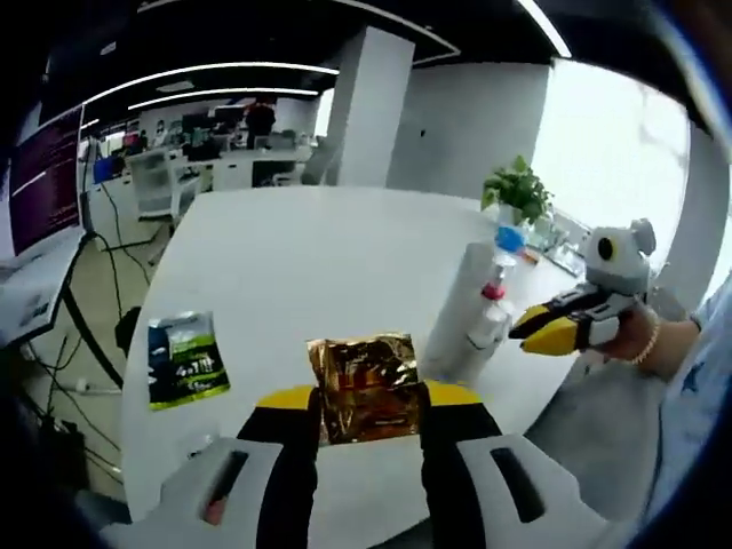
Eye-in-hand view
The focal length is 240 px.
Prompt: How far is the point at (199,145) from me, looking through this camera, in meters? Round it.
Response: Approx. 1.80 meters.

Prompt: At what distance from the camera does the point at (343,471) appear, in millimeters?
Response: Approx. 178 millimeters.

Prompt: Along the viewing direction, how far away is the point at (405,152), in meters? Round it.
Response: Approx. 3.44 meters.

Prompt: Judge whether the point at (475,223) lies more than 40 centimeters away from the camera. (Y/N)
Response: Y.

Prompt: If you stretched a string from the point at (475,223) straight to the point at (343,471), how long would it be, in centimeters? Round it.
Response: Approx. 108 centimeters.

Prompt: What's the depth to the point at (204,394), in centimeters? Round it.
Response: Approx. 21 centimeters.

